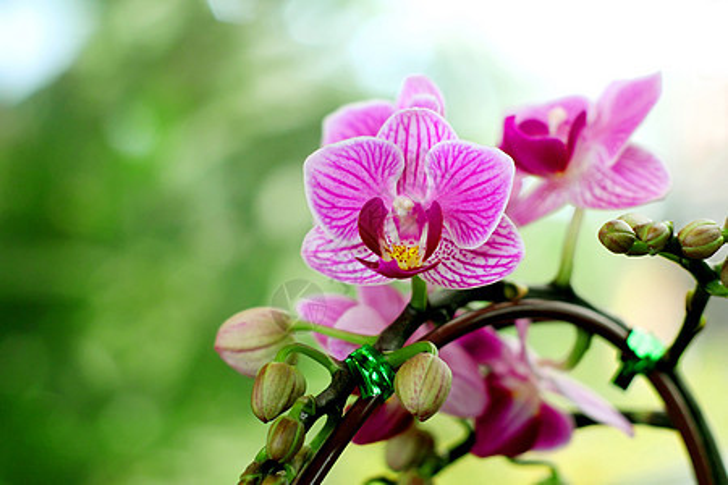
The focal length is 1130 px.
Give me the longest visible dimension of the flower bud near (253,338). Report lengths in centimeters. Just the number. 1.9
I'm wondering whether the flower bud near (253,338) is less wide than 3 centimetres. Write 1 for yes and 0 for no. 1
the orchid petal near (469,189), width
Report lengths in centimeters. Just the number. 2.4
